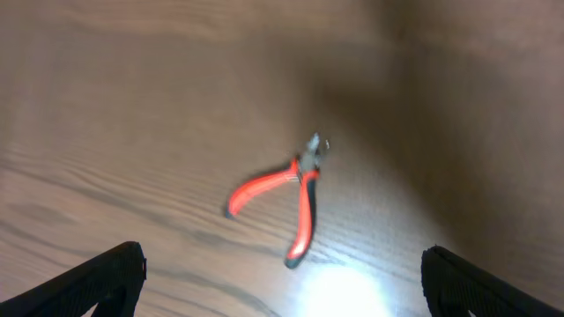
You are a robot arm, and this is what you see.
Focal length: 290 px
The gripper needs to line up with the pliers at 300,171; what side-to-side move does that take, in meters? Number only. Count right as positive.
0.015
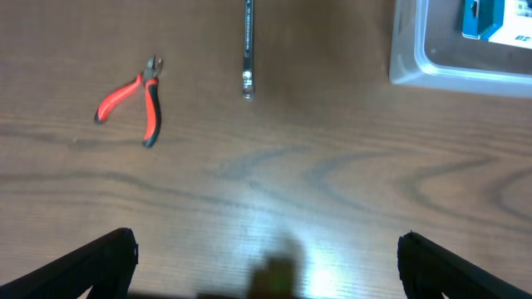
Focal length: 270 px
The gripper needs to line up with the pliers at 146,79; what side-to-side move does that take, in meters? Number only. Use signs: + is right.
-0.149
